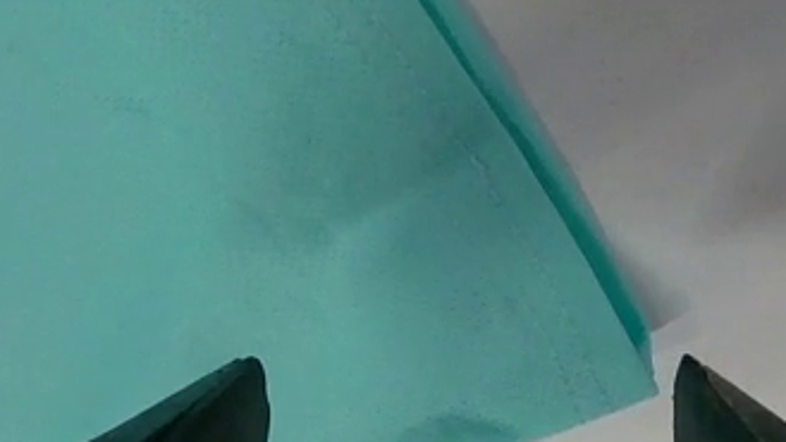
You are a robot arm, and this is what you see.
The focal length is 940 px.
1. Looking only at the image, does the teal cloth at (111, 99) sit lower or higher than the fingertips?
In the image, the teal cloth at (111, 99) appears higher than the fingertips.
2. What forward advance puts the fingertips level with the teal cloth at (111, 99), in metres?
0.047 metres from the fingertips.
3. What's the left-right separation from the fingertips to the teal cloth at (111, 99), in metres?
That's 0.064 metres left.
